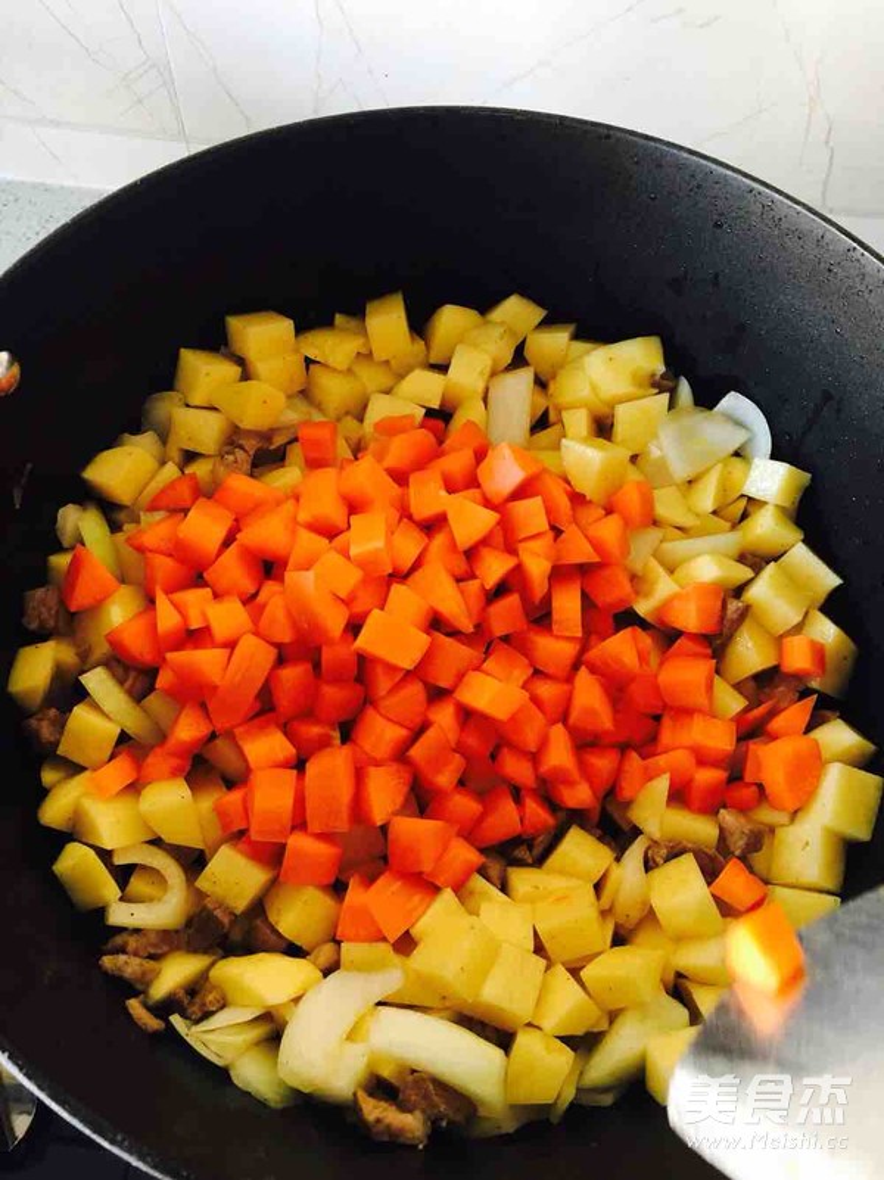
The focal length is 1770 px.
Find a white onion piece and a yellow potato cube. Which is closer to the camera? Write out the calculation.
White onion piece: at (697, 441), depth ≈ 51.3 cm
Yellow potato cube: at (264, 978), depth ≈ 43.7 cm
Depths: 43.7 < 51.3
Closer to the camera: yellow potato cube
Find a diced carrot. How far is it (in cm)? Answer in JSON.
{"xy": [763, 950], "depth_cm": 44.0}
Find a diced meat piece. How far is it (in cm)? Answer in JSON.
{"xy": [145, 943], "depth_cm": 44.6}
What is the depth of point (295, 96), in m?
0.533
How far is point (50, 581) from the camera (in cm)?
48.8
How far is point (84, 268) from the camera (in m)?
0.475
